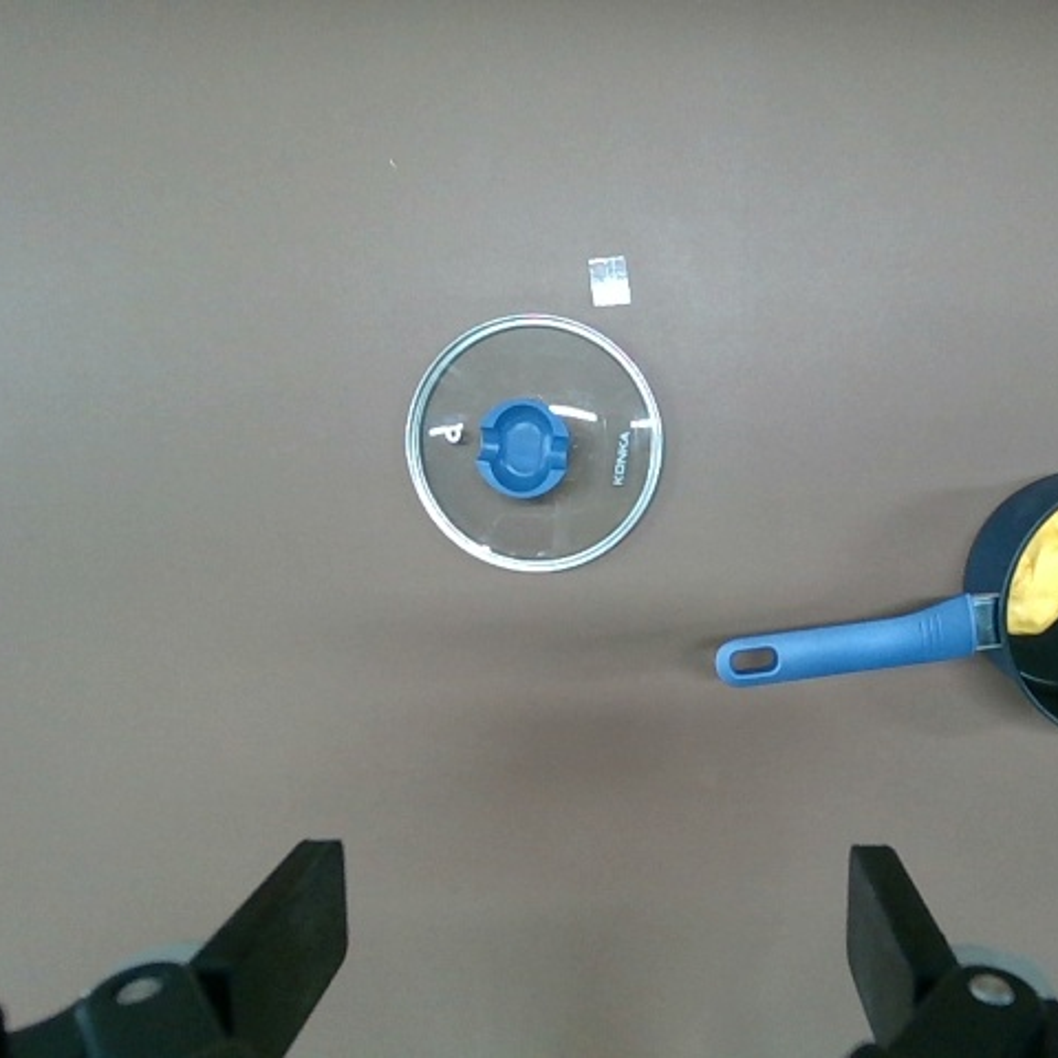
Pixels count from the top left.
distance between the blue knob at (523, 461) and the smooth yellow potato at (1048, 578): 34.8 centimeters
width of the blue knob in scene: 5.3 centimeters
